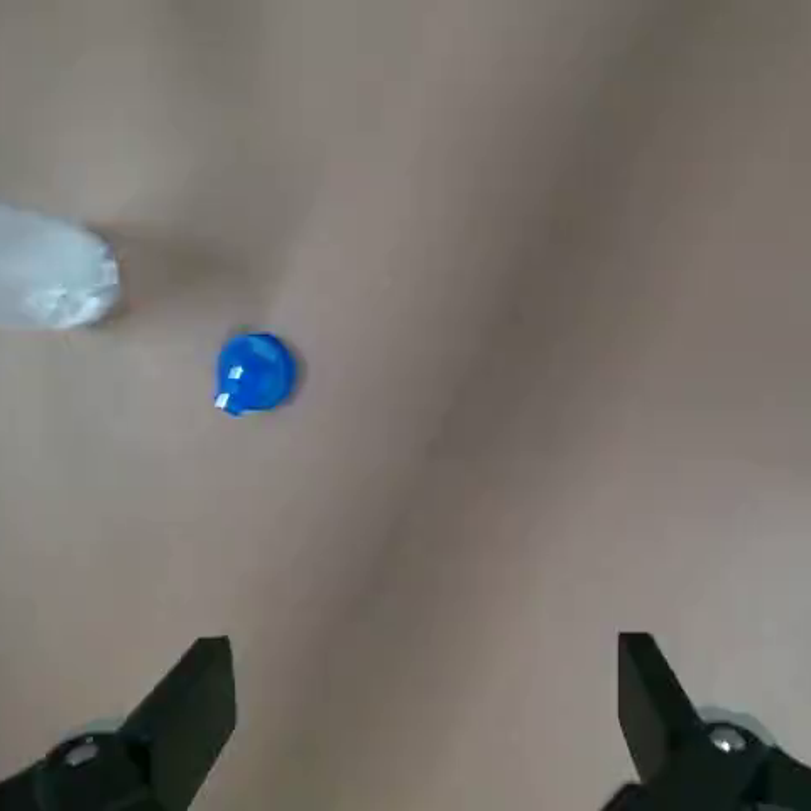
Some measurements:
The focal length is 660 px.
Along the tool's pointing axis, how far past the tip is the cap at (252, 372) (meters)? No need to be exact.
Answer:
Around 0.36 m.
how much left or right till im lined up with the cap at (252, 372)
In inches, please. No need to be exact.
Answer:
Left 6 in.
